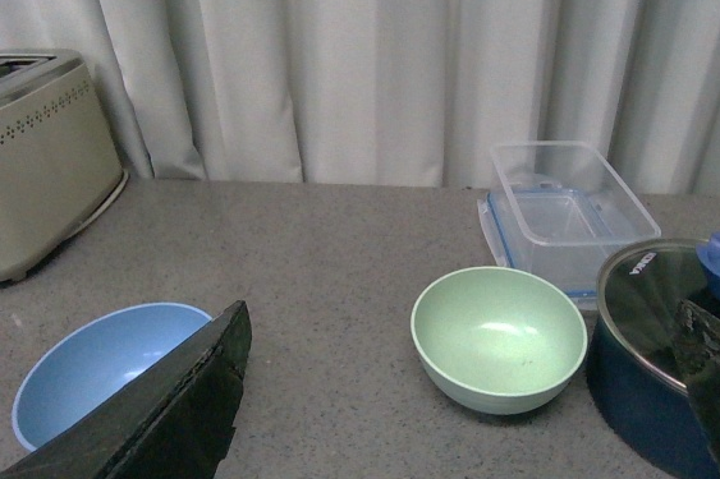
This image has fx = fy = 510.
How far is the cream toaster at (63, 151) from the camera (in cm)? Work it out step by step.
Real size ~ 22.0 cm
Opposite edges: (63, 50), (63, 240)
Apparent size = 240 - 50 = 190 px
Distance from the camera = focal length * real size / apparent size = 510 * 22.0 / 190 = 59.1 cm
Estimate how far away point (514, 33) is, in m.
0.58
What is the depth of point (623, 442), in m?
0.37
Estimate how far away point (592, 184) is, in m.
0.63
